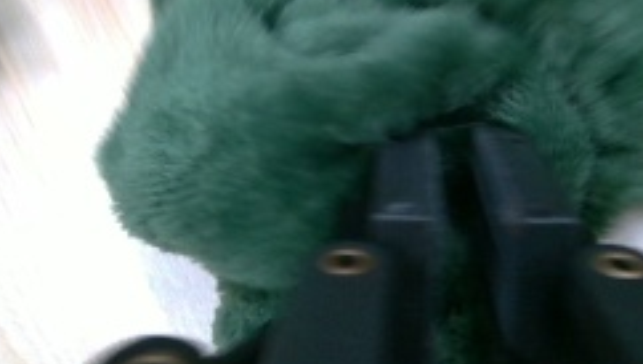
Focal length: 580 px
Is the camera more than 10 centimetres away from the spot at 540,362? No
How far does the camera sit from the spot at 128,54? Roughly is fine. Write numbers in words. Sixteen centimetres
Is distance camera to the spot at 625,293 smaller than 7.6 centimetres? Yes
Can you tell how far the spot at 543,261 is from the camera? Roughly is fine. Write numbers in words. Seven centimetres
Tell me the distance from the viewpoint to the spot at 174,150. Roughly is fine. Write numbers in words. Nine centimetres
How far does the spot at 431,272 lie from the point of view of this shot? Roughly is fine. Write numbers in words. Seven centimetres
